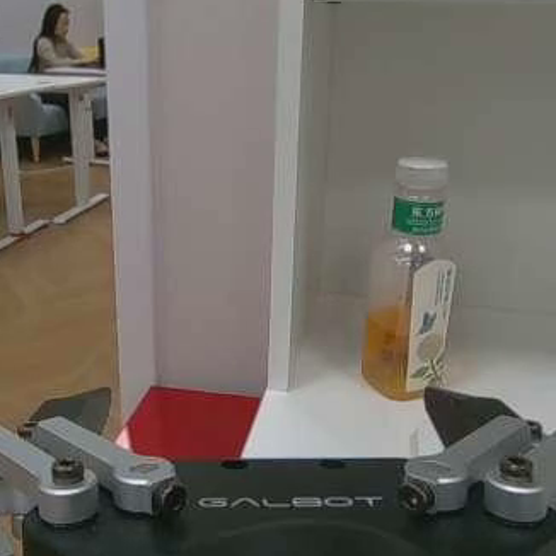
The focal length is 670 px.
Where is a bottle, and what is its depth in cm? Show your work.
Position in the image: (411, 283)
Opposite edges: (399, 400), (425, 159)
Apparent size = √((425 − 399)² + (400 − 159)²) = 242 px
Physical size ≈ 20.4 cm
Distance from the camera = focal length × physical size / apparent size = 670 × 20.4 / 242 = 56.5 cm
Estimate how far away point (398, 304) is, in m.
0.548
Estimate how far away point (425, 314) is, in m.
0.547
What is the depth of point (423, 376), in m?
0.566
